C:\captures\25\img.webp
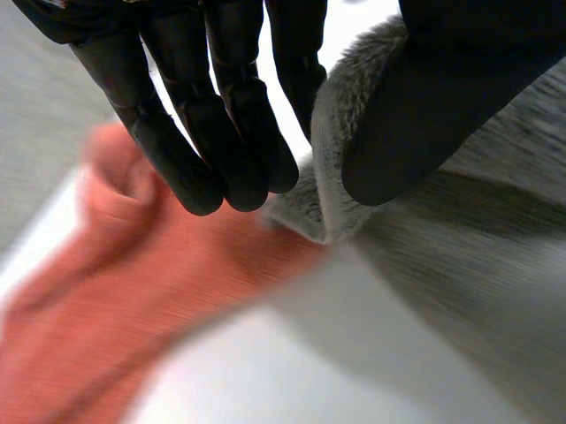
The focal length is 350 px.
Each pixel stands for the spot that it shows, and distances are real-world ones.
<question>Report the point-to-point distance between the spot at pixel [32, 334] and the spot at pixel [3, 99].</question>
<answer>Approx. 0.35 m</answer>
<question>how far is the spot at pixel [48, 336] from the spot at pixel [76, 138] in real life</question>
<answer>Approx. 0.36 m</answer>
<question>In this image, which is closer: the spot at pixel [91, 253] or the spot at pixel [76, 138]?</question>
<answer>The spot at pixel [91, 253]</answer>
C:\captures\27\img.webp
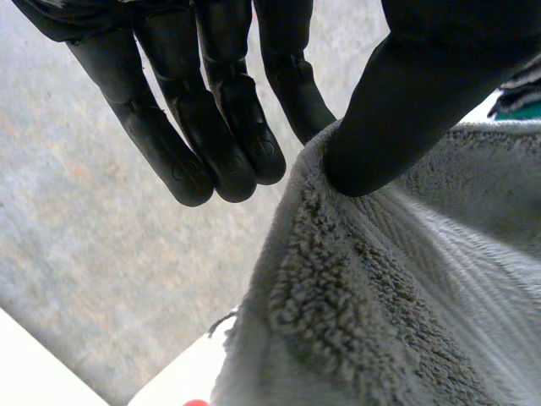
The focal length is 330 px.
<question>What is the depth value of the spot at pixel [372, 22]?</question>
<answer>Approx. 0.83 m</answer>
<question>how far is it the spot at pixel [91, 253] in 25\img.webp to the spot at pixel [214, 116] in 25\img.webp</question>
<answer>Approx. 0.16 m</answer>
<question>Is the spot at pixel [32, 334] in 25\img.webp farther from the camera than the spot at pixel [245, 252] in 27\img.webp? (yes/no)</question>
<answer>No</answer>
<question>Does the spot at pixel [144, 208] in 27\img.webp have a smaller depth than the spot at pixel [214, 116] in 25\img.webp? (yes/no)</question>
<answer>No</answer>
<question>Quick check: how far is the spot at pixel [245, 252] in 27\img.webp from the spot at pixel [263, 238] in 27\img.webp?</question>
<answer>Approx. 0.05 m</answer>
